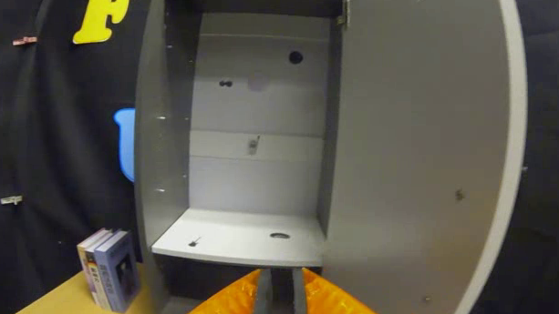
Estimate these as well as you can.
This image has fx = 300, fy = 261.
The picture puts the shoe cabinet near (x=243, y=106) at a depth of 0.73 m.
In camera coordinates, the spot at pixel (x=88, y=80) has a depth of 0.82 m.
Measured from the camera, the spot at pixel (x=183, y=97) is 0.64 m away.
The spot at pixel (x=247, y=56) appears at a camera distance of 0.71 m.
The depth of the spot at pixel (x=103, y=284) is 0.56 m.
